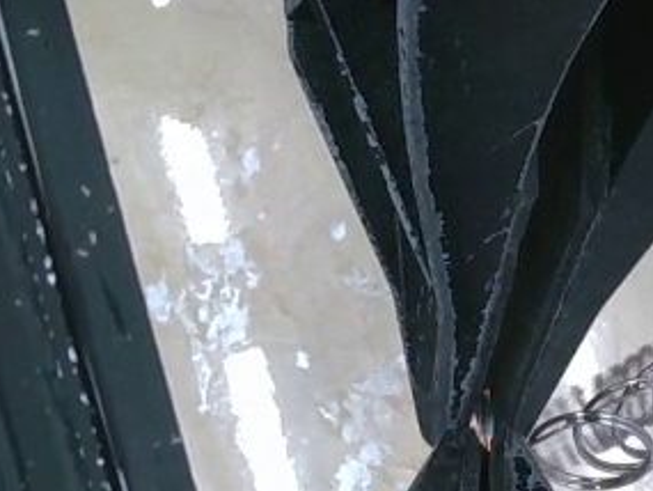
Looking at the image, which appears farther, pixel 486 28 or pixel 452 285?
pixel 452 285

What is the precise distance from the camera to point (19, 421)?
49.3cm

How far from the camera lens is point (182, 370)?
19.29 inches

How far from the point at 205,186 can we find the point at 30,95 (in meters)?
0.106

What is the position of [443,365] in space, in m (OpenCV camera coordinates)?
(0.019, 0.019, 0.143)

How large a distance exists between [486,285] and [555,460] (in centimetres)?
35.6

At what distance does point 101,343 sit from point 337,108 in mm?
372

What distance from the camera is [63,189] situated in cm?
51.5

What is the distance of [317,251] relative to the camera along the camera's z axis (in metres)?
0.489

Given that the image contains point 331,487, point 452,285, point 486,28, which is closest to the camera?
point 486,28

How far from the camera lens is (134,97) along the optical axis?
1.694 ft

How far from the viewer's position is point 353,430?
18.55 inches

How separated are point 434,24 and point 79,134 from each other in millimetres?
451

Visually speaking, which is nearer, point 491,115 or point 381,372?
point 491,115

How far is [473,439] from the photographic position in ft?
0.437

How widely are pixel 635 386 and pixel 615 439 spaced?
1.18 inches

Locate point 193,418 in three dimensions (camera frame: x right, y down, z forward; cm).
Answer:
(-6.8, 9.1, 48.5)

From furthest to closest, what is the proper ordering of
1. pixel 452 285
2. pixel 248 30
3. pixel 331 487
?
pixel 248 30, pixel 331 487, pixel 452 285

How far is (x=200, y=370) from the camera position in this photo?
0.489 m

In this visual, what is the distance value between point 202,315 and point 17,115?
5.75 inches

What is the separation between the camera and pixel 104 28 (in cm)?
52.5

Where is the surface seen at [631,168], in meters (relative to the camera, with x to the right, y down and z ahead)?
(0.039, -0.010, 0.112)

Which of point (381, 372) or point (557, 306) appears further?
point (381, 372)
